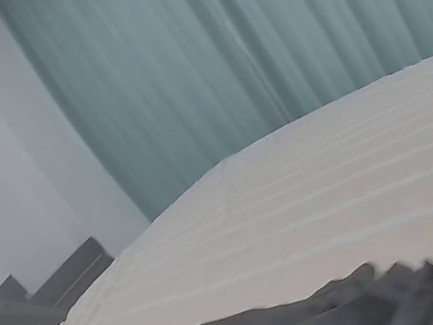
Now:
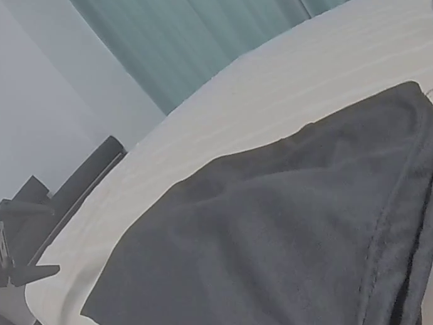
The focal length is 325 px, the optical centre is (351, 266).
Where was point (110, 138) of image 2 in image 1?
[90, 240]
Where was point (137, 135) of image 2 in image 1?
[122, 241]
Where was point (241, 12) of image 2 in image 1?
[221, 116]
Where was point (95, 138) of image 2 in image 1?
[75, 239]
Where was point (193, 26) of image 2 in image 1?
[175, 129]
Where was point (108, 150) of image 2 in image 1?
[88, 252]
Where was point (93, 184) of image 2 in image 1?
[73, 287]
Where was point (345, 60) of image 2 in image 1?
[364, 176]
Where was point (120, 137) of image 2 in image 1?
[101, 240]
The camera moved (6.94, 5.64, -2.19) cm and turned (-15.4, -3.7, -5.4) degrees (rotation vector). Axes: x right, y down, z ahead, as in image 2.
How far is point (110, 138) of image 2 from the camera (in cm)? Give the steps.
Same point in image 1: (90, 240)
Lens distortion: too large to triangulate
Depth ≈ 201.9 cm
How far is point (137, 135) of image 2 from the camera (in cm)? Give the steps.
Same point in image 1: (122, 241)
Lens distortion: too large to triangulate
Depth ≈ 217.0 cm
